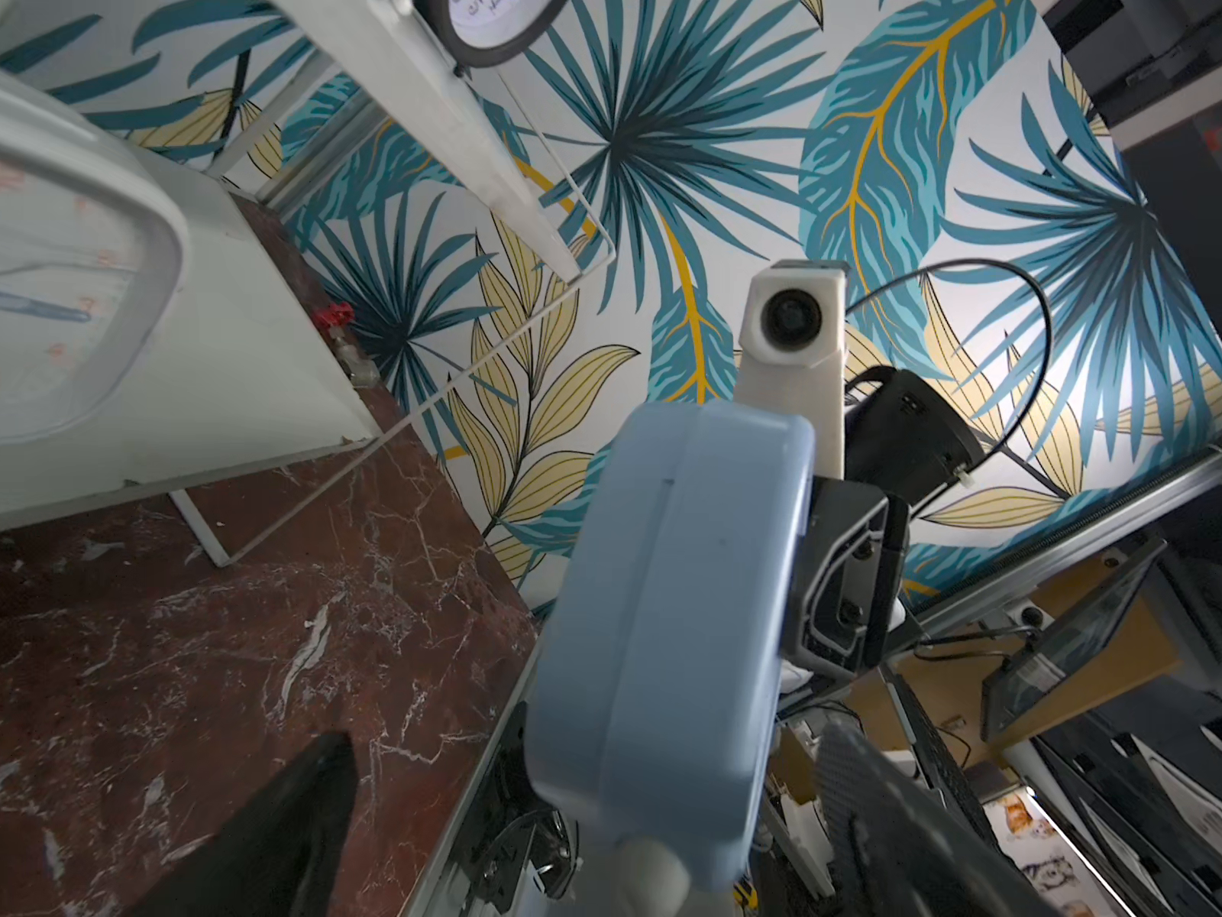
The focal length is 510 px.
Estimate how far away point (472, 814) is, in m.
0.457
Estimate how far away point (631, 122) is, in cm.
70.5
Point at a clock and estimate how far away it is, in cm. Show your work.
Pixel: (18, 231)
Edge pixels: (20, 83), (20, 439)
Span in the image = 439 - 83 = 356 px
Actual span ≈ 9.3 cm
Depth = focal length * actual span / span in the image = 510 * 9.3 / 356 = 13.3 cm
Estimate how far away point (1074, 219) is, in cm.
63.8
